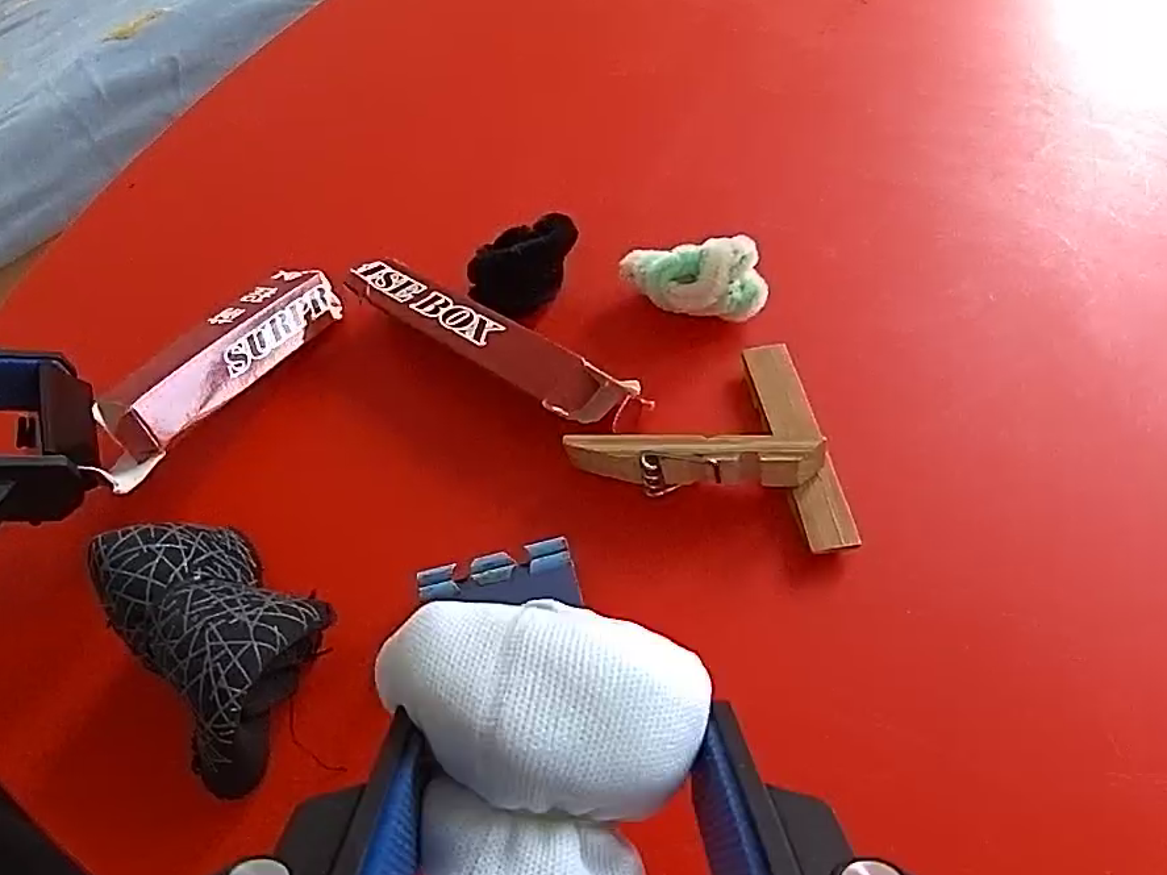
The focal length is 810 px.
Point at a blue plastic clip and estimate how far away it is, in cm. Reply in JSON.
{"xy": [500, 573], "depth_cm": 16.2}
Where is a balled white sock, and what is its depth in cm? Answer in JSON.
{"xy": [546, 717], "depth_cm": 10.0}
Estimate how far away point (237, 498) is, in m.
0.204
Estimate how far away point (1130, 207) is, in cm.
21.8
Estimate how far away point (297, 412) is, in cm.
21.7
